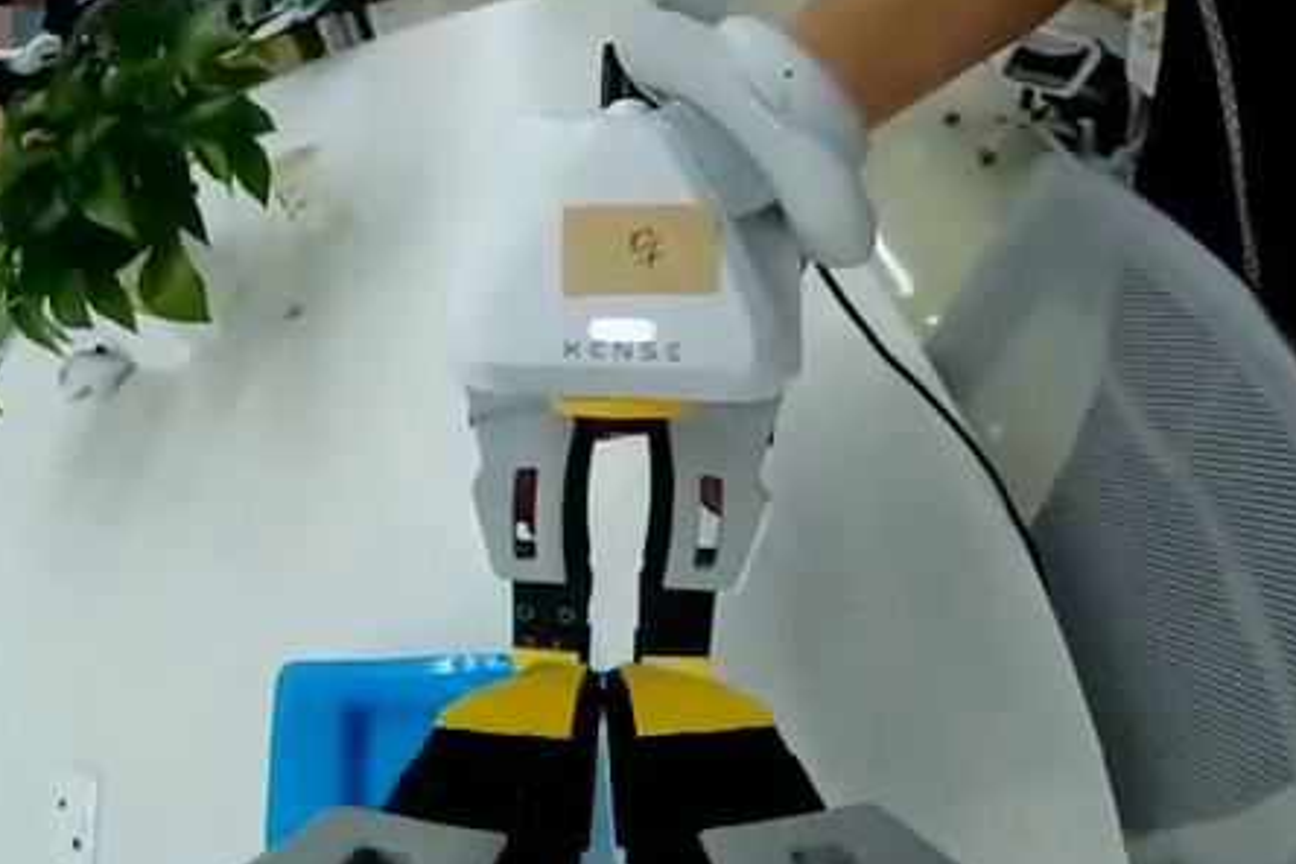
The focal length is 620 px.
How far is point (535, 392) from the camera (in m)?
0.10
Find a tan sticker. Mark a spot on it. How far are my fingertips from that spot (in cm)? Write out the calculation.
Where the fingertips would meet: pixel (616, 679), depth ≈ 11.6 cm
Tan sticker: pixel (623, 252), depth ≈ 9.9 cm
Ahead = object depth - fingertip depth = 9.9 - 11.6 = -1.7 cm
Right of the fingertips ≈ 0.0 cm
Down from the fingertips ≈ -8.1 cm
Total distance = sqrt(ahead^2 + right^2 + down^2) = sqrt((-1.7)^2 + 0.0^2 + (-8.1)^2) = 8.3 cm
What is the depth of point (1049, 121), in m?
1.67
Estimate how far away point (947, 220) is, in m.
1.55
